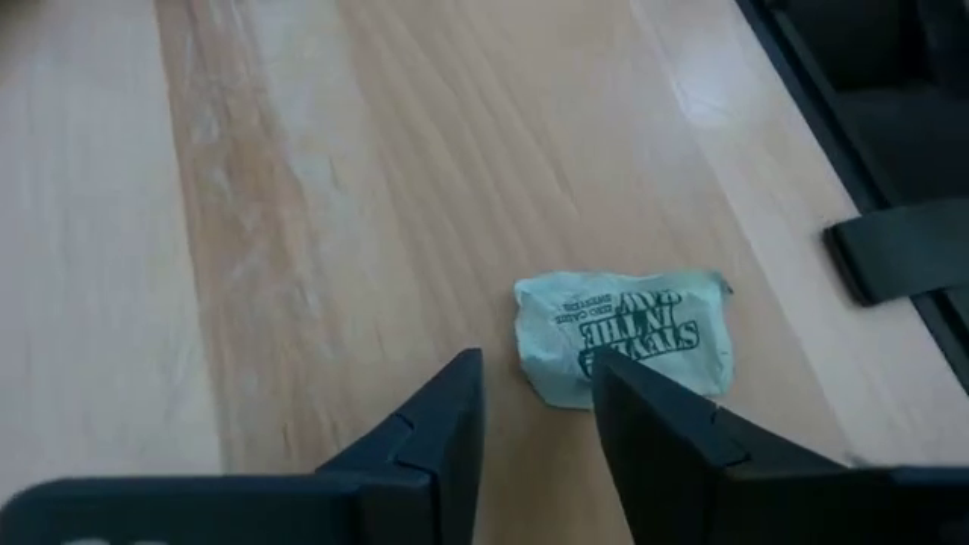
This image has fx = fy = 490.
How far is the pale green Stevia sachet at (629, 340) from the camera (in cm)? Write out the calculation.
True span ~ 4.9 cm
Edges: (517, 340), (730, 340)
Span in pixels = 730 - 517 = 213 px
Distance = focal length * true span / span in pixels = 490 * 4.9 / 213 = 11.3 cm
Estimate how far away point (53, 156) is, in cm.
10.8
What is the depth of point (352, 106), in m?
0.127
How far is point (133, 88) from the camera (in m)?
0.116
